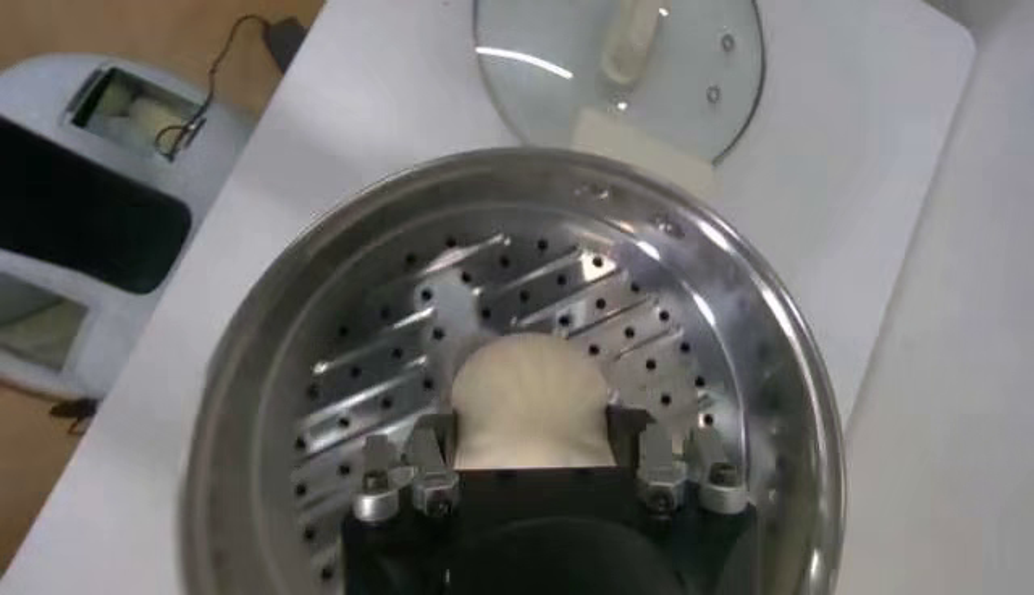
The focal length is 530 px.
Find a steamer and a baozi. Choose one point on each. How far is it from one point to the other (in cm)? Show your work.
Steamer: pixel (774, 379), depth ≈ 28.0 cm
Baozi: pixel (532, 392), depth ≈ 22.4 cm
Gap in the image plane ≈ 12.9 cm
Depth gap = 28.0 − 22.4 = 5.6 cm
Straight-line distance = √(gap in the image plane² + depth gap²) = √(12.9² + 5.6²) = 14.1 cm
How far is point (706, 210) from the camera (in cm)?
26.0
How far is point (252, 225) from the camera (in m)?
0.436
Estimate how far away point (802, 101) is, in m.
0.527
